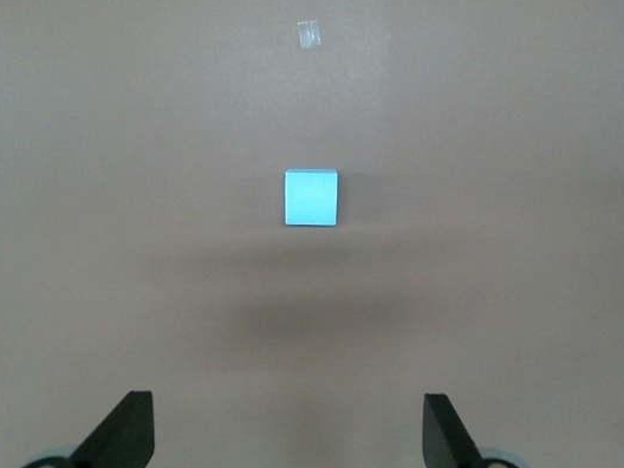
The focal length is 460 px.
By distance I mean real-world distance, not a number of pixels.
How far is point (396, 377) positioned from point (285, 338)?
0.165 m

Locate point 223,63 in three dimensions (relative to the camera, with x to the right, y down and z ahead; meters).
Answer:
(-0.107, -0.208, 0.556)

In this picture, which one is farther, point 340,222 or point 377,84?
point 340,222

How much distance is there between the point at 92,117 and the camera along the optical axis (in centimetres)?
57.3

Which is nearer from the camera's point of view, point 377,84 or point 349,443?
point 377,84

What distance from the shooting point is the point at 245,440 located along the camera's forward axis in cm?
66.7

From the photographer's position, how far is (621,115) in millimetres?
558

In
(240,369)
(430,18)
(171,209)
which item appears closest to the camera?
(430,18)

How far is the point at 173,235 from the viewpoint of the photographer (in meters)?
0.604

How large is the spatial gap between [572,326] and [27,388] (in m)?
0.769

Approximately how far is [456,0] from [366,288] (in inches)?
14.65

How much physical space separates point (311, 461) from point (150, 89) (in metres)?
0.560

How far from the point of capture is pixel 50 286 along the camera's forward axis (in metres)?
0.622

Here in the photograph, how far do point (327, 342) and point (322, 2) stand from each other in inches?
17.04

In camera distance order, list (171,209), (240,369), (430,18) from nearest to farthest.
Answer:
(430,18)
(171,209)
(240,369)

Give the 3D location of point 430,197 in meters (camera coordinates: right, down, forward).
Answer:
(0.153, -0.046, 0.585)

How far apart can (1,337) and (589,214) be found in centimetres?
81.2

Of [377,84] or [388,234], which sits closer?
[377,84]

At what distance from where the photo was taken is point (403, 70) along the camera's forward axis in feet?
1.814

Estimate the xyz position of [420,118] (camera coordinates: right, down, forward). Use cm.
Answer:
(13.4, -14.3, 56.5)

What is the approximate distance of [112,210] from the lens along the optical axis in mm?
598

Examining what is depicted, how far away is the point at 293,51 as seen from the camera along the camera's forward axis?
551 mm

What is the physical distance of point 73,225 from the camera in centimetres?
60.3
